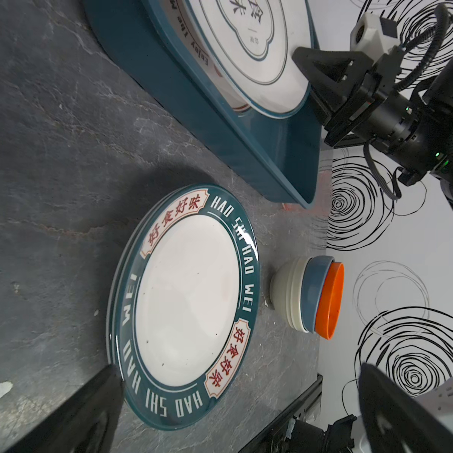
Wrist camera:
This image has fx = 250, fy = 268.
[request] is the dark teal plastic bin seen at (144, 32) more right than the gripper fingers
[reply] no
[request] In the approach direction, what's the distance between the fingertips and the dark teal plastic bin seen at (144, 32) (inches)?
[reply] 4.3
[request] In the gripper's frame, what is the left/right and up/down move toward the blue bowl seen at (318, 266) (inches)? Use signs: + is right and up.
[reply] (4.7, -5.0)
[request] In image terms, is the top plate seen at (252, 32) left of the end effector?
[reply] no
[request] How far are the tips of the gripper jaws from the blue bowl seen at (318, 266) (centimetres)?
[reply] 30.7
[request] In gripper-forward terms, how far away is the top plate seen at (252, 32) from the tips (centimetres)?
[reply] 23.9
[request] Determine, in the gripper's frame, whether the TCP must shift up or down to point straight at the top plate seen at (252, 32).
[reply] up
